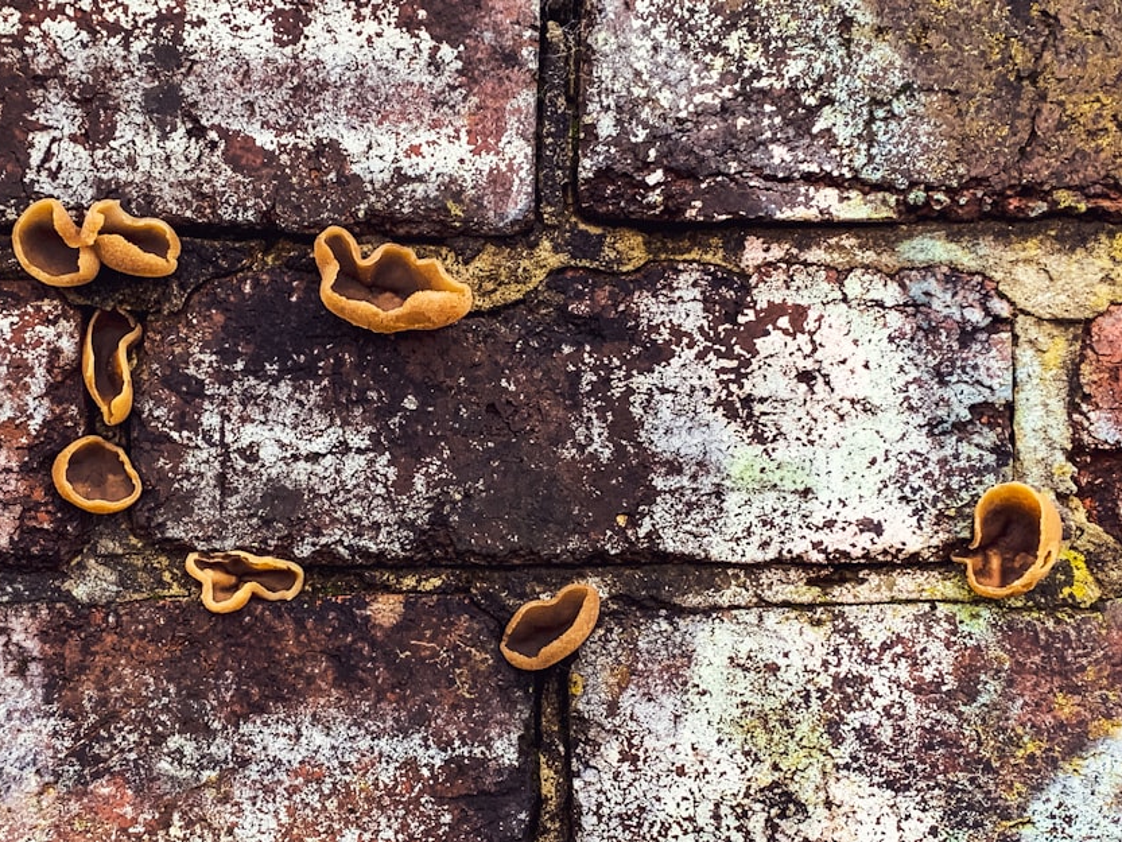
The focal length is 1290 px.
distance from the dark brown brick @ (583, 419) to the fungus on mortar line @ (387, 286) (millimetres)?
=> Around 60 mm.
Depth to the point at (326, 306), please. In millimetres, please.
=> Roughly 321 mm.
Quick one: depth of the fungus cluster @ (92, 243) (millimetres)?
=> It's roughly 308 mm from the lens.
How far is the fungus cluster @ (92, 243) from the point at (264, 113) (millimetres)?
=> Estimated: 53 mm.
How much distance lies between the point at (1066, 473) and the point at (974, 144), point to point (millimetres)?
=> Around 87 mm, point to point.
what is distance of the dark brown brick @ (583, 419) to the camera
In millimetres, please.
=> Close to 329 mm.
How far is the point at (974, 144) from me, looking through this camera (millimetres)?
=> Maybe 323 mm.
